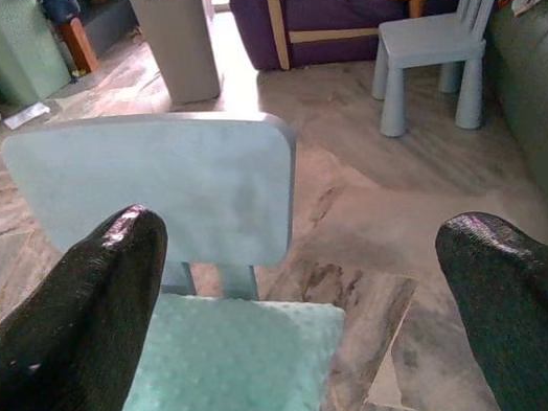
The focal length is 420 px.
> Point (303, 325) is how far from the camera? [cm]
Its depth is about 49.6 centimetres.
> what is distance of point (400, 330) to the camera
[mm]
The camera is 982 millimetres from point (400, 330).
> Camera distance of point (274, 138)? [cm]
43.6 centimetres, roughly.
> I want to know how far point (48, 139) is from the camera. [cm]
Depth: 50.4 centimetres.
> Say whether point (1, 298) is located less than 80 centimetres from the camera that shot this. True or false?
False.
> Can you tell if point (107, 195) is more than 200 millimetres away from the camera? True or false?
True.
